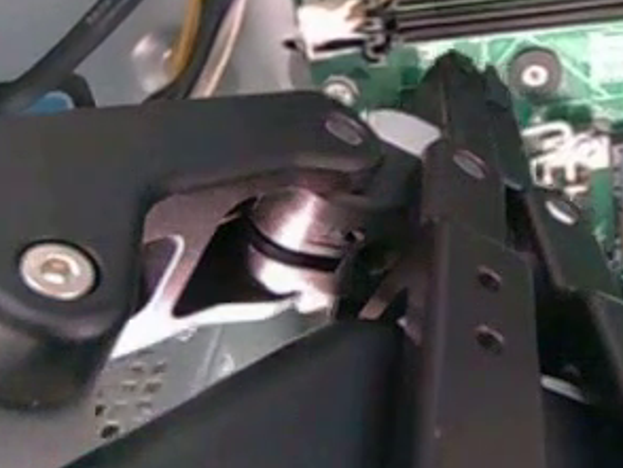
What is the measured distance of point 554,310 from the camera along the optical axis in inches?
4.13

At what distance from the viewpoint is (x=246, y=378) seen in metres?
0.079

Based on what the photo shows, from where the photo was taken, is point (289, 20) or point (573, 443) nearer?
point (573, 443)

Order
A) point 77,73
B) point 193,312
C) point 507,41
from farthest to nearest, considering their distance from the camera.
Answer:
point 77,73, point 507,41, point 193,312

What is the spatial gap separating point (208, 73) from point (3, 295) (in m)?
0.119

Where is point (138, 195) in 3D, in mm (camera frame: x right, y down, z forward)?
(-17, -4, 86)

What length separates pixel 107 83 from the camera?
0.685 ft

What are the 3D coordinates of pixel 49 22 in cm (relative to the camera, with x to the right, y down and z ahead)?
(-6.2, -5.1, 20.2)

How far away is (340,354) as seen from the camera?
3.32 inches

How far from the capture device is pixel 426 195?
10.9 cm

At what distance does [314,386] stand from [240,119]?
39 millimetres

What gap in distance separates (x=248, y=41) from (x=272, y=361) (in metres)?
0.127

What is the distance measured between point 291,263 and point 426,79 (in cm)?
6.0

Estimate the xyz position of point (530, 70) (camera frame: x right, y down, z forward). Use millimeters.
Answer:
(48, -36, 178)

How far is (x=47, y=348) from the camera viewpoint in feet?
0.232

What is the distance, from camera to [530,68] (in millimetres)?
178

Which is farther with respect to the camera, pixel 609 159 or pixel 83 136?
pixel 609 159

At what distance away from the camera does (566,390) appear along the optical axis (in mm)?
93

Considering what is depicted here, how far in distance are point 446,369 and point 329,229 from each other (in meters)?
0.039

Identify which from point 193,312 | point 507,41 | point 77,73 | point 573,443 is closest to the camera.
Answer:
point 573,443

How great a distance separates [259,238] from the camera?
4.47 inches
